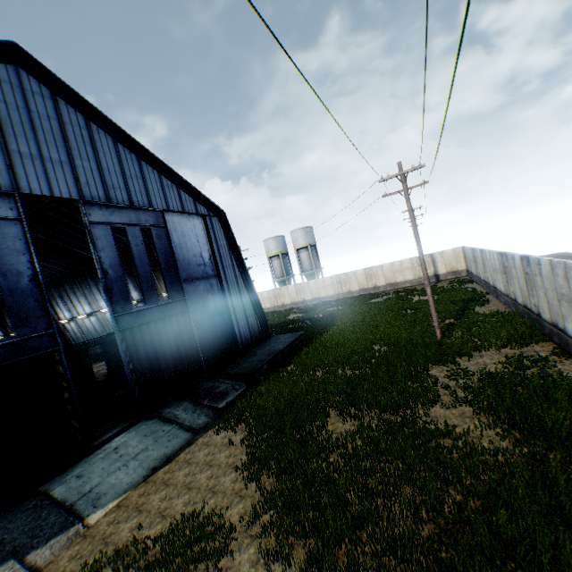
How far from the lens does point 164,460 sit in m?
10.7

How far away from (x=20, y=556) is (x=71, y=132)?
622 inches

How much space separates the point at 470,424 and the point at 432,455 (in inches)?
80.4

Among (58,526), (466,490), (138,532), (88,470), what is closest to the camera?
(466,490)

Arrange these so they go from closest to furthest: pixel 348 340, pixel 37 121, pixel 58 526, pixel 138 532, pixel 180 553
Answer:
pixel 180 553 → pixel 138 532 → pixel 58 526 → pixel 37 121 → pixel 348 340

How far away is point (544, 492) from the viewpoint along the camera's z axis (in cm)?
536

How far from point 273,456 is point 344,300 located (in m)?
30.7

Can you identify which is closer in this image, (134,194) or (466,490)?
(466,490)

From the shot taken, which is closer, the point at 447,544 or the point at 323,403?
the point at 447,544

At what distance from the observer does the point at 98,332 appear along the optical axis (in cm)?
3428

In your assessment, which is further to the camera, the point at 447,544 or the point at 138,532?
the point at 138,532

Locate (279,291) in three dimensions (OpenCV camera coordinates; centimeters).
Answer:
(-108, 94, 4616)

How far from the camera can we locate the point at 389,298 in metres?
32.3

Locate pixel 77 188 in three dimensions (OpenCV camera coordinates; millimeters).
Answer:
(-9628, -4515, 13195)

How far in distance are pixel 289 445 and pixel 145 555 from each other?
180 inches

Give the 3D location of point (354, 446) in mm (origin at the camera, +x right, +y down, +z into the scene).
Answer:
(1985, 4658, 8305)

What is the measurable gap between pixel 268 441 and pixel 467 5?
1109 centimetres

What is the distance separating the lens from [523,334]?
13328mm

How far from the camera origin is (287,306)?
45.9 m

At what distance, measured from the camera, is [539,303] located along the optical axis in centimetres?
1287

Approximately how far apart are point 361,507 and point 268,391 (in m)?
8.34

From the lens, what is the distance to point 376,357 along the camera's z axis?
49.4 ft

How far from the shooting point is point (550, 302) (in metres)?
11.6
